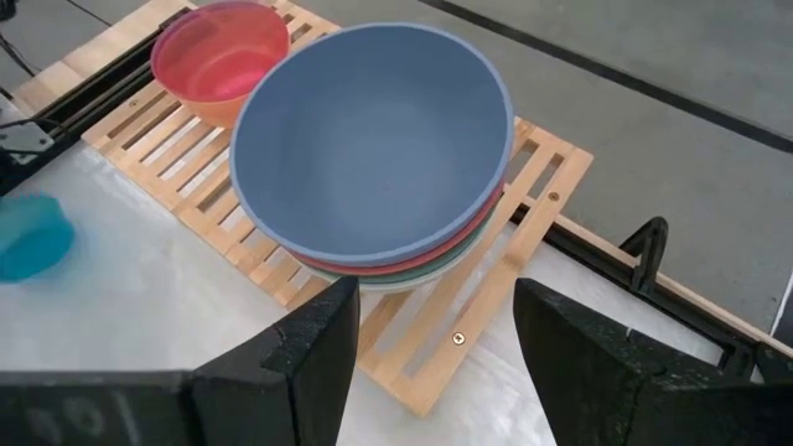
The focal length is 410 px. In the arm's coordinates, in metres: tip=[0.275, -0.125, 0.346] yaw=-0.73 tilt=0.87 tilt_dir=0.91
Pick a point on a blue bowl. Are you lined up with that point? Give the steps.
Blue bowl: at (371, 136)
Where the gripper would land if lowered vertically: (439, 388)
Error right in the image ≈ -0.040 m
Error up in the image ≈ 0.147 m
Image right, in the arm's axes = (cos(yaw), sin(yaw)) = (cos(-0.73), sin(-0.73)) = (0.745, -0.667)
Image up, in the arm's axes = (-sin(yaw), cos(yaw)) = (0.667, 0.745)
Move = error right · image right + error up · image up = -0.040 · (0.745, -0.667) + 0.147 · (0.667, 0.745) = (0.068, 0.136) m
Goal = tip + move = (0.275, -0.125) + (0.068, 0.136) = (0.343, 0.011) m
Distance to move = √(0.068² + 0.136²) = 0.152 m
Lined up (within 0.02 m)? 0.152 ≥ 0.02, so no
